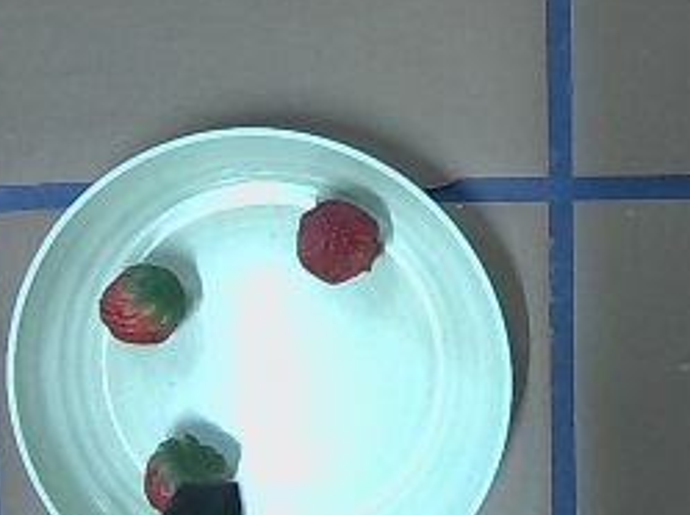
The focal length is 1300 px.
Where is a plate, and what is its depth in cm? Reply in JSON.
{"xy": [361, 441], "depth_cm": 52.6}
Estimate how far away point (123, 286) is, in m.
0.49
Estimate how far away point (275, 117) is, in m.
0.52
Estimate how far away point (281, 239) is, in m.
0.52
